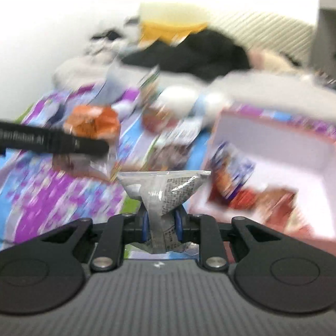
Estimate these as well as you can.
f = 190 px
Q1. Quick one: depth of the silver packet near [164, 192]?
(A) 0.060 m (B) 0.107 m
A1. B

Q2. Taking depth into account, what's the distance between the pink box near [318, 166] and the surface at [298, 157]?
(A) 0.076 m (B) 0.041 m
A2. A

Q3. How distant is the surface at [96, 16] from the silver packet near [164, 192]?
(A) 1.596 m (B) 0.775 m (C) 1.112 m (D) 2.289 m
A3. D

Q4. Let me know the depth of the pink box near [318, 166].
(A) 0.424 m (B) 0.804 m
A4. A

Q5. Depth to the surface at [141, 21], please.
(A) 0.989 m (B) 0.411 m (C) 0.638 m (D) 1.535 m
A5. D

Q6. How distant is the surface at [227, 237] from the surface at [60, 304]?
(A) 0.077 m (B) 0.120 m (C) 0.185 m (D) 0.287 m
A6. A

Q7. how far is the surface at [215, 231] from the surface at [161, 120] in real life
(A) 0.954 m (B) 0.474 m
A7. B

Q8. Give me the range from the camera to the surface at [96, 16].
(A) 3.107 m (B) 2.164 m (C) 1.508 m
A8. C

